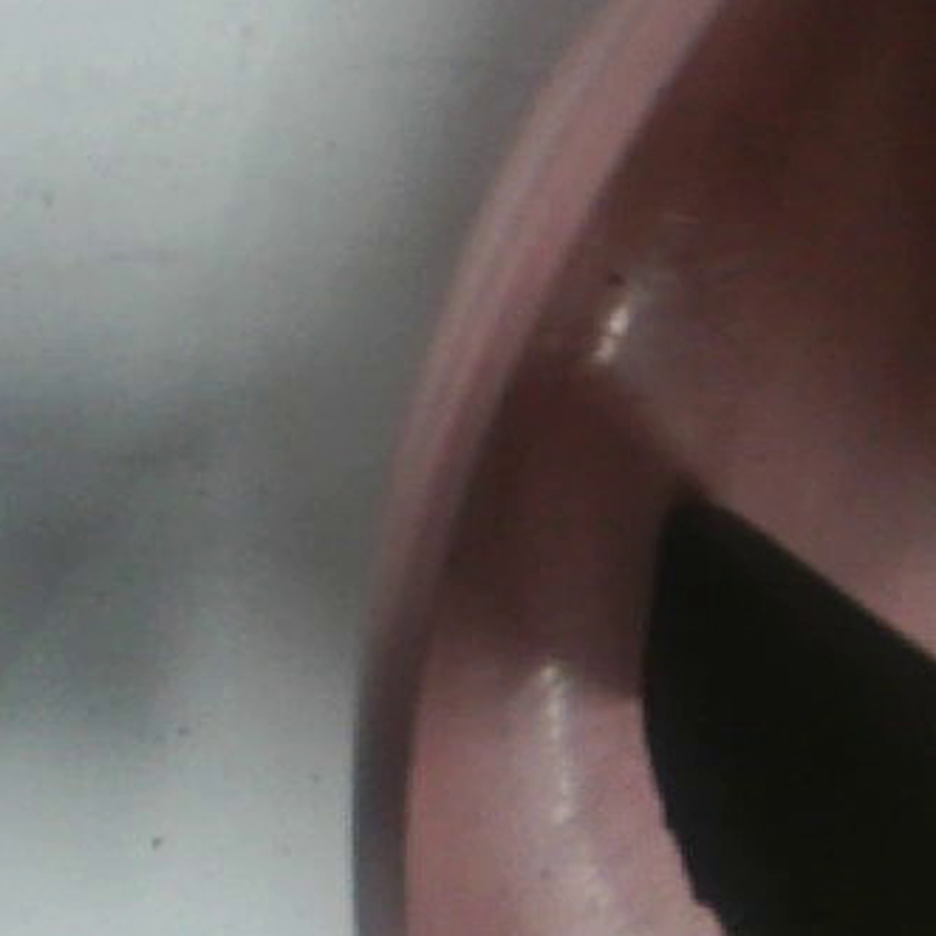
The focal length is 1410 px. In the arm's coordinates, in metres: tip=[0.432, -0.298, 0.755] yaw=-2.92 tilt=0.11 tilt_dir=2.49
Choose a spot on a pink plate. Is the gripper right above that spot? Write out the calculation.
Pink plate: pixel (436, 431)
Where the gripper would land: (272, 631)
Error right in the picture ≈ 0.012 m
Error up in the picture ≈ 0.024 m
Picture right, in the arm's axes = (cos(yaw), sin(yaw)) = (cos(-2.92), sin(-2.92)) = (-0.976, -0.220)
Picture up, in the arm's axes = (-sin(yaw), cos(yaw)) = (0.220, -0.976)
Move = error right × picture right + error up × picture up = 0.012 × (-0.976, -0.220) + 0.024 × (0.220, -0.976) = (-0.006, -0.026) m
New position = tip + move = (0.432, -0.298) + (-0.006, -0.026) = (0.426, -0.324) m
Distance to move = √((-0.006)² + (-0.026)²) = 0.027 m
Lined up (within 0.02 m)? 0.027 ≥ 0.02, so no
